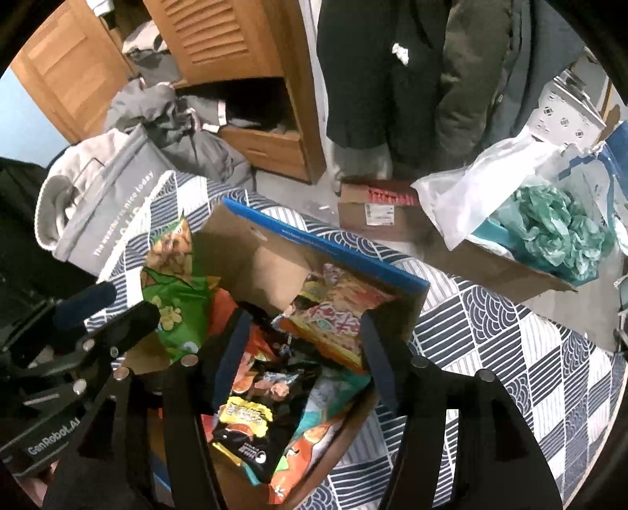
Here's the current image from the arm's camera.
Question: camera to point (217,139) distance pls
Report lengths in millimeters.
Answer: That's 758 mm.

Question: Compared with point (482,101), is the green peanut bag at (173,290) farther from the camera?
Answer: no

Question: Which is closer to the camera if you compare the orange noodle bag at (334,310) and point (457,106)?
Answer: Going with the orange noodle bag at (334,310).

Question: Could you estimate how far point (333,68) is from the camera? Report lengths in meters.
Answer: That's 0.312 m.

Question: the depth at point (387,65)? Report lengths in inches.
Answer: Somewhere near 10.9 in.

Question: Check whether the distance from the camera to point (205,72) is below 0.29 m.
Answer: no

